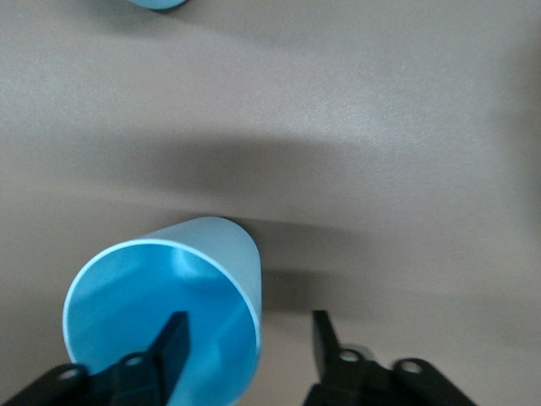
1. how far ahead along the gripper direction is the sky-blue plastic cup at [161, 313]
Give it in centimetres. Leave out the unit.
1.8
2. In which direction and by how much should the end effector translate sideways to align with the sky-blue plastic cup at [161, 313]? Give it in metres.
left: 0.051
